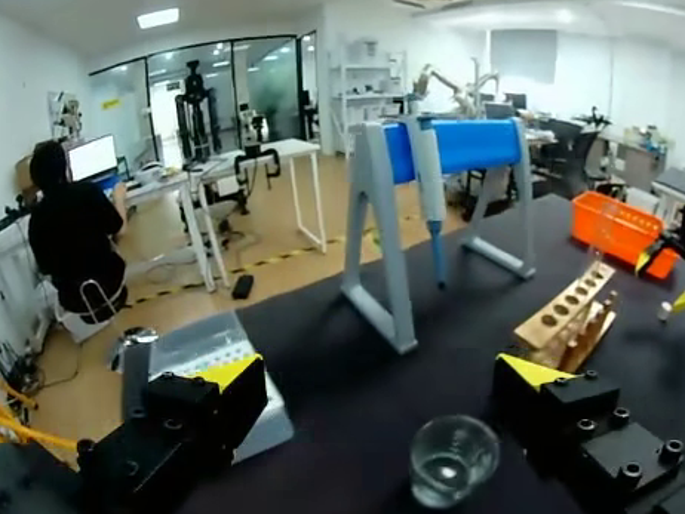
I'm trying to figure out how much farther back the surface at (x=181, y=332) is than the surface at (x=307, y=427). Any idea?
A) 0.16 m B) 0.09 m
B) 0.09 m
I'm trying to figure out how much farther back the surface at (x=491, y=24) is than the surface at (x=132, y=234). Any idea?
A) 2.51 m B) 1.22 m
B) 1.22 m
I'm trying to figure out how much farther back the surface at (x=223, y=307) is than the surface at (x=616, y=234). Any idea?
A) 1.25 m B) 2.48 m
A) 1.25 m
